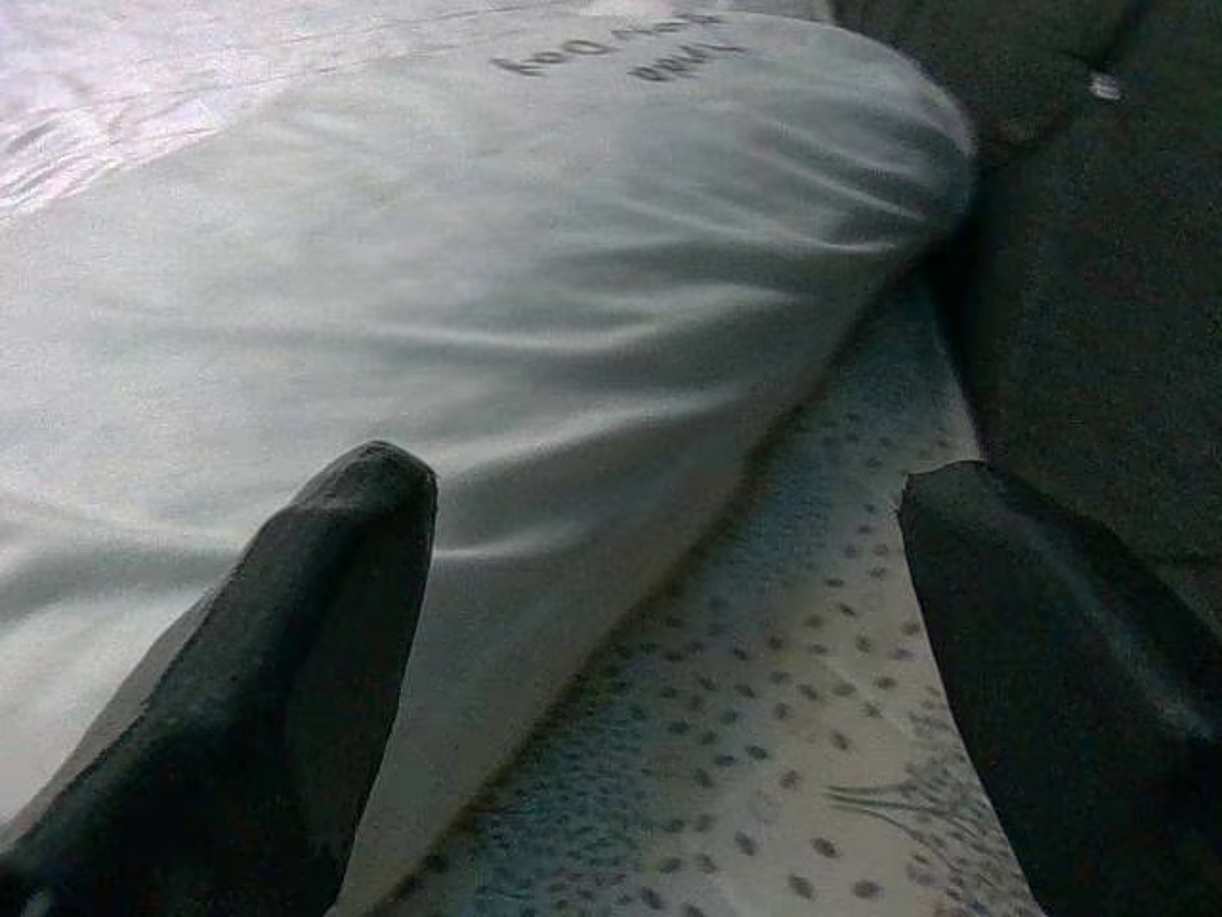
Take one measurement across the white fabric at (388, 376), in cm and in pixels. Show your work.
Actual size ~ 25.1 cm
Edge pixels: (149, 167), (640, 597)
Apparent size = sqrt((640 - 149)**2 + (597 - 167)**2) = 653 px
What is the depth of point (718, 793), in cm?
27.4
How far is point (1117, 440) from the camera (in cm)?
28.6
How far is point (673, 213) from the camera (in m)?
0.29
